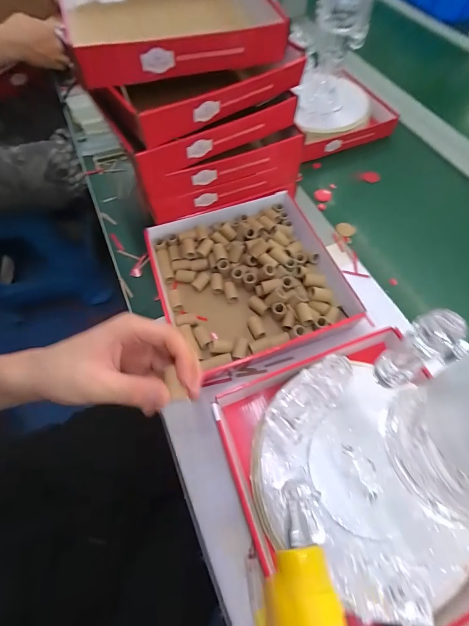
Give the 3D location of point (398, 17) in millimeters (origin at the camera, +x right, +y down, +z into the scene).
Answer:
(388, -699, 657)

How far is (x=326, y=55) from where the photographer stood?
52.9 cm

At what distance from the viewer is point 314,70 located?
0.61 m

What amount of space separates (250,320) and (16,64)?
83.1cm

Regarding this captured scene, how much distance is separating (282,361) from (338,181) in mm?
429

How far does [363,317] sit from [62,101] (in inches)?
30.87

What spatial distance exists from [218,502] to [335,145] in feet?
1.97

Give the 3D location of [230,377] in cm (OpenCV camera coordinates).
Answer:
(-0.4, 7.9, 39.5)

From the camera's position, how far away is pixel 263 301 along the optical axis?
0.42 m

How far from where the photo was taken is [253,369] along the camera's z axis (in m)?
0.40

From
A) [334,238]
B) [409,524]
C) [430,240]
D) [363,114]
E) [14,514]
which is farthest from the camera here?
[430,240]

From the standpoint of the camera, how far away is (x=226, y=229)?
0.44 meters

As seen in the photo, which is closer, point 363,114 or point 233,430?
point 233,430

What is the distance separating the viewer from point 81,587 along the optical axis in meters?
0.36

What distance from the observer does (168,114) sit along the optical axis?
1.038ft

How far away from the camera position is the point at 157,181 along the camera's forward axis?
1.260ft

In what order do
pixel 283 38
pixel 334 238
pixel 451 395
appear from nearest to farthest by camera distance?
1. pixel 451 395
2. pixel 283 38
3. pixel 334 238

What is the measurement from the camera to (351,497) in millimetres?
289

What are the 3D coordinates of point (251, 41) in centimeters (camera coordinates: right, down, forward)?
(1.9, -29.9, 31.5)

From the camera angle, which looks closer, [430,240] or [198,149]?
[198,149]

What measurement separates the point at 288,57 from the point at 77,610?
65.0cm

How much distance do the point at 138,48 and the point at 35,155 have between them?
0.45 metres

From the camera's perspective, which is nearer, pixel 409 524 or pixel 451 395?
pixel 451 395
